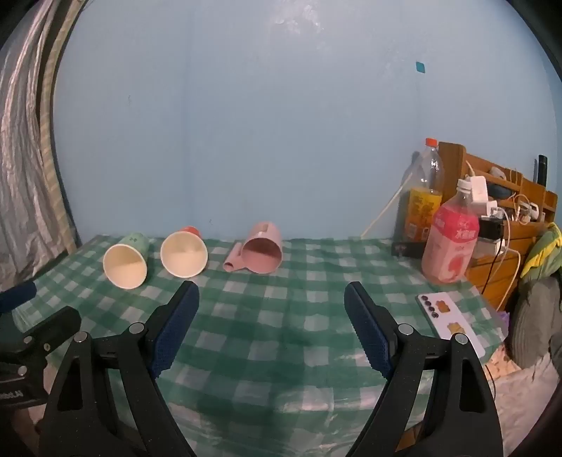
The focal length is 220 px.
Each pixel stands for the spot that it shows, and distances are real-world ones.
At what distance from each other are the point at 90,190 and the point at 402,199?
35.41 inches

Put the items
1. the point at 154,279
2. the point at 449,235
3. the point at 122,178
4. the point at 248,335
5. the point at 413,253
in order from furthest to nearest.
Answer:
the point at 122,178 > the point at 413,253 > the point at 154,279 > the point at 449,235 > the point at 248,335

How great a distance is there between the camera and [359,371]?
0.637 feet

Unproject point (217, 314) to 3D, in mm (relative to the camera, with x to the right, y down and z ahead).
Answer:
(-80, 125, 291)

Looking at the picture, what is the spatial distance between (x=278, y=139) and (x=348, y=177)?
0.181 meters

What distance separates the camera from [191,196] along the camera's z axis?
49.6 cm

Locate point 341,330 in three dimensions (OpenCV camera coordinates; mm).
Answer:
(93, 137, 257)

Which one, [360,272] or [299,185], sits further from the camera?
[299,185]

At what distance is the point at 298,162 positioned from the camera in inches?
18.17

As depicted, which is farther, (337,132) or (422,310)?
(337,132)

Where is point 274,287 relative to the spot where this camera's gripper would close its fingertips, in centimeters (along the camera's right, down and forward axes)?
(0.2, 6.2, 22.5)

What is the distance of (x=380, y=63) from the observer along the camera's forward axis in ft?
1.158

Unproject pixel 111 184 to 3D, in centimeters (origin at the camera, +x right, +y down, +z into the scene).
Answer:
(-45.7, -12.6, 48.4)

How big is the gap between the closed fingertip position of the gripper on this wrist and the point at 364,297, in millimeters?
57

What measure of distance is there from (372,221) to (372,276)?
0.612 feet

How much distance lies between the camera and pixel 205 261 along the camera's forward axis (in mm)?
378

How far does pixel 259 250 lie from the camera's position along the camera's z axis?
16.81 inches

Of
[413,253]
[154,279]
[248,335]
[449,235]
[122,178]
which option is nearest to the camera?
[248,335]

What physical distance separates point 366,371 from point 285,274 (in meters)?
0.230

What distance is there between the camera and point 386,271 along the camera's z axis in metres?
0.380

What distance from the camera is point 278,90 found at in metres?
0.400

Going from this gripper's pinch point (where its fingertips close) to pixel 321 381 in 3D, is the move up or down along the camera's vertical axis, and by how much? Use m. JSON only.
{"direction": "down", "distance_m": 0.129}

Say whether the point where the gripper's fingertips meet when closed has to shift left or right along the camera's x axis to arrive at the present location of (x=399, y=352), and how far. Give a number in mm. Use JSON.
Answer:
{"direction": "right", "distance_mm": 45}

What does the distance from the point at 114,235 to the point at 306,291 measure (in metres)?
0.578

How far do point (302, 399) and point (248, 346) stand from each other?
9.7 centimetres

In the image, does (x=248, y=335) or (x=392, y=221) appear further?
(x=392, y=221)

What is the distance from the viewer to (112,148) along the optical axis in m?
0.446
